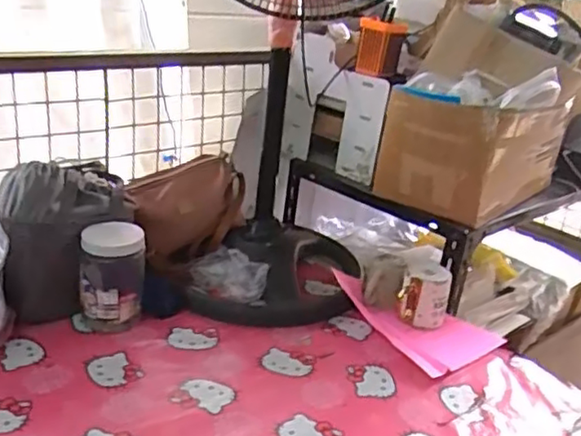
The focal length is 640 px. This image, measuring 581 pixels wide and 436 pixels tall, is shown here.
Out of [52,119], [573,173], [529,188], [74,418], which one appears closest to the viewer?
[74,418]

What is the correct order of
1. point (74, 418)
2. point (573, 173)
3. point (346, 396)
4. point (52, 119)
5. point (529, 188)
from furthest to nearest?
point (573, 173), point (529, 188), point (52, 119), point (346, 396), point (74, 418)

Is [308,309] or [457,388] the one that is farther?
[308,309]

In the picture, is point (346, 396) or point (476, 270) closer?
point (346, 396)

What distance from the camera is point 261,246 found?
1.21m

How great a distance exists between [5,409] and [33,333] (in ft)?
0.61

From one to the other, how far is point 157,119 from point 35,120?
24.3cm

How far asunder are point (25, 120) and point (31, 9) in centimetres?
123.0

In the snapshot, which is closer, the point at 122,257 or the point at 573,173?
the point at 122,257

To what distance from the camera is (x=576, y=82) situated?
116.8 cm

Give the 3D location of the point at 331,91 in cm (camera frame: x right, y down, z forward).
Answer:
(8.4, -25.7, 129.9)

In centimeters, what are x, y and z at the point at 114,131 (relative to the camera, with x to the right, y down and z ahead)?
(-33.3, -16.3, 119.6)

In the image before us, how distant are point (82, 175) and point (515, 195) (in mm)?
817

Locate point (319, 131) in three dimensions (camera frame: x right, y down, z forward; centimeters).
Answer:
(6.3, -18.7, 138.5)

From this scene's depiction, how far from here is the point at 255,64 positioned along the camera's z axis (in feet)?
4.47

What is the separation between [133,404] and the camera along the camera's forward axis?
85.8 centimetres

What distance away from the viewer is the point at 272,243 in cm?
121.5

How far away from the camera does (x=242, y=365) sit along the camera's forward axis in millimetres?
967

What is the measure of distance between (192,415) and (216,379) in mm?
93

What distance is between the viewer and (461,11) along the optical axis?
1124 millimetres

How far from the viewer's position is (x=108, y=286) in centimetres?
99.3

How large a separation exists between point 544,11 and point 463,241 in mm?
437

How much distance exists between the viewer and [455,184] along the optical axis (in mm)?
1112
